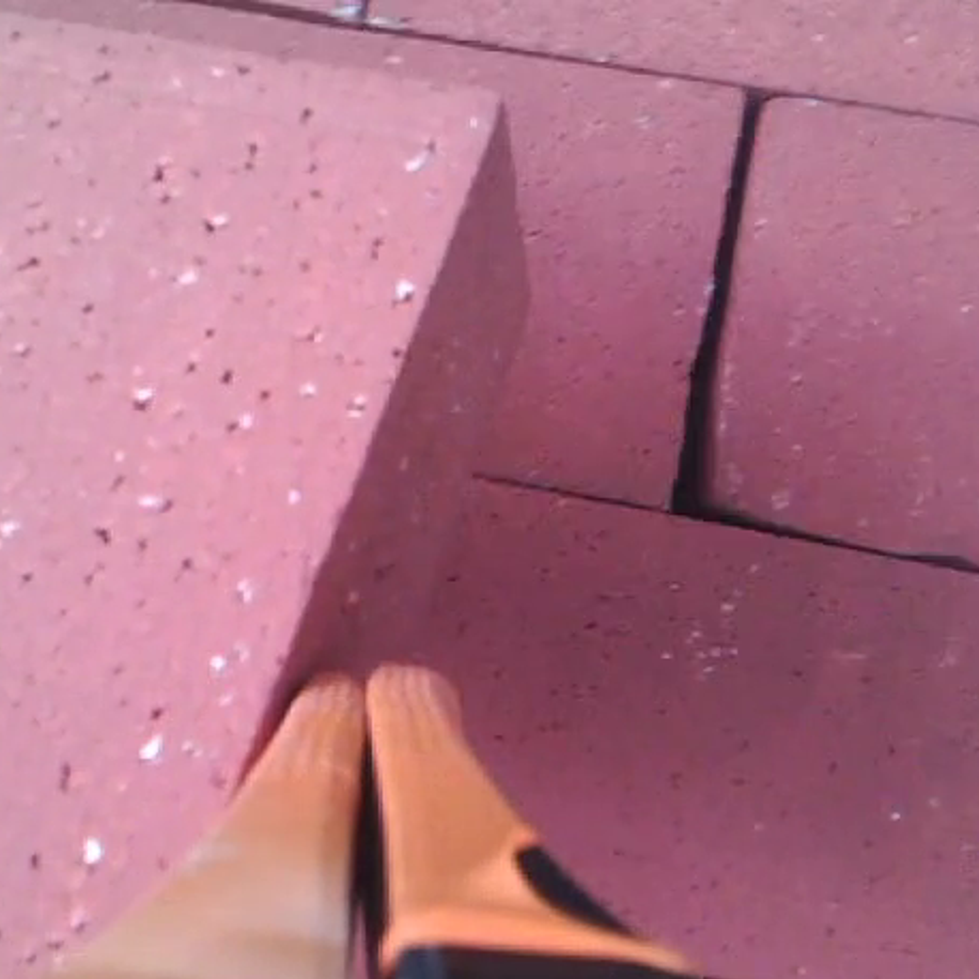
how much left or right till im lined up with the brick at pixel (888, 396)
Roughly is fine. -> right 5 in
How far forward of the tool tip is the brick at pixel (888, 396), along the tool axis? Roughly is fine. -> 6 in
